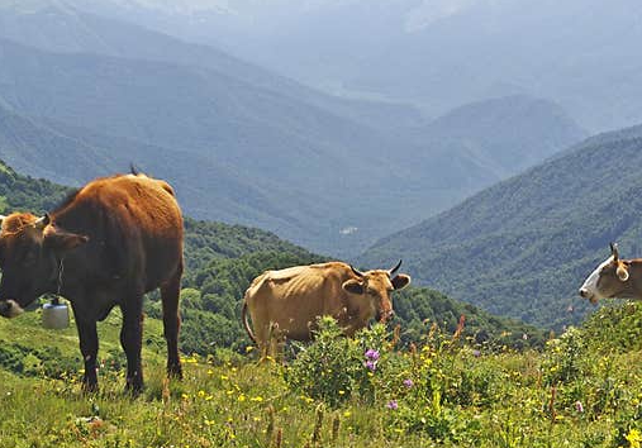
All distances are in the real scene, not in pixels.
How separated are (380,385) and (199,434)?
2842 mm

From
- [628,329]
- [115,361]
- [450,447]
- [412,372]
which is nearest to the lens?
[450,447]

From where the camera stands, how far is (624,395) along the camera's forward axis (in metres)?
11.2

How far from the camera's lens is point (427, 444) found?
32.3ft

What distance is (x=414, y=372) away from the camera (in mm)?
12048

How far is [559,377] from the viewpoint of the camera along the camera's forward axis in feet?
41.8

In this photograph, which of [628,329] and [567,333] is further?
[628,329]

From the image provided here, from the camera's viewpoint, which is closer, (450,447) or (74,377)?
(450,447)

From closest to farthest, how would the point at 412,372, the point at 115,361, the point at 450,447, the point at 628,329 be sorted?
the point at 450,447 < the point at 412,372 < the point at 115,361 < the point at 628,329

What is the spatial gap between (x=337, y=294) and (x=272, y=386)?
508 centimetres

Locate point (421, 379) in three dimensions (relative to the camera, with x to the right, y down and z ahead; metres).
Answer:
(1.25, 1.93, 11.87)

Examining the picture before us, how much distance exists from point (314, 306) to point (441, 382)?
18.7ft

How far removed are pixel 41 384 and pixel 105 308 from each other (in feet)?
4.21

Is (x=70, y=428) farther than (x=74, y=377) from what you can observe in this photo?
No

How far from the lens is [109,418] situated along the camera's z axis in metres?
10.6

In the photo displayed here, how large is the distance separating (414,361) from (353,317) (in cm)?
479

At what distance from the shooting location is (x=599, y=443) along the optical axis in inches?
371

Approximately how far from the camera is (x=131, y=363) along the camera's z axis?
12.5 m

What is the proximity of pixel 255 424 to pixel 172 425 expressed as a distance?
35.3 inches

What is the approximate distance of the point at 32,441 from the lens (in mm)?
9644

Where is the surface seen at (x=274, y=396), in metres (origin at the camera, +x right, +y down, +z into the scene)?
(-0.55, 2.05, 11.45)

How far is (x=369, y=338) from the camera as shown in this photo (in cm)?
1230

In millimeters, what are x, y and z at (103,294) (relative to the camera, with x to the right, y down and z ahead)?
(-2856, 928, 12958)
